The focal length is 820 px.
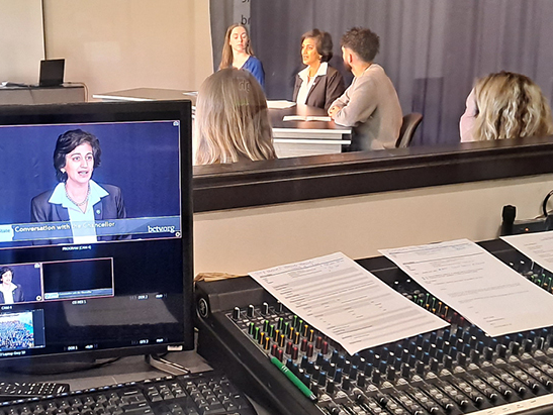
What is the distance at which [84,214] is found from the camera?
3.85 feet

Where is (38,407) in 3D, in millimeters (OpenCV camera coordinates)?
(-314, 265, 1048)

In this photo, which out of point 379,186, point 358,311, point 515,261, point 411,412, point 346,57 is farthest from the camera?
point 346,57

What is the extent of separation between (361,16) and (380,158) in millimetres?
2680

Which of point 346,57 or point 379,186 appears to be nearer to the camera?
point 379,186

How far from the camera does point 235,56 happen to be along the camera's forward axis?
4085 mm

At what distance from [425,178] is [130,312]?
0.86 metres

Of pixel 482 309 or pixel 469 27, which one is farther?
pixel 469 27

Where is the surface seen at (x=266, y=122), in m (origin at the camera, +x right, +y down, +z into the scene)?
(-0.03, -0.22, 2.19)

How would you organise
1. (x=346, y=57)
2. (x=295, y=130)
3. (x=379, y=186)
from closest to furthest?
(x=379, y=186) < (x=295, y=130) < (x=346, y=57)

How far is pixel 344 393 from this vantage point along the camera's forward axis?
1.06 meters

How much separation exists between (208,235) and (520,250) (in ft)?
1.87

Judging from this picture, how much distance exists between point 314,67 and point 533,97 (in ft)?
5.53

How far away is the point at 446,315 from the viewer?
1295 mm

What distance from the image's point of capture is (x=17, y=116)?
1119 millimetres

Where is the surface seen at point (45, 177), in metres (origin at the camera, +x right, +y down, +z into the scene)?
(-0.33, -0.04, 1.14)

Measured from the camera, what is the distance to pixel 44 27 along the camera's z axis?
467cm

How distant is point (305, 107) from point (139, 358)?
236cm

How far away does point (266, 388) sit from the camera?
3.58 feet

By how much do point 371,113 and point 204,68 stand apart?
122cm

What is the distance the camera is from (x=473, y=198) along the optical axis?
1.94 meters

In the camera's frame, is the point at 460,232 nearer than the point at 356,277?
No

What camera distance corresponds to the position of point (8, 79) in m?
4.34
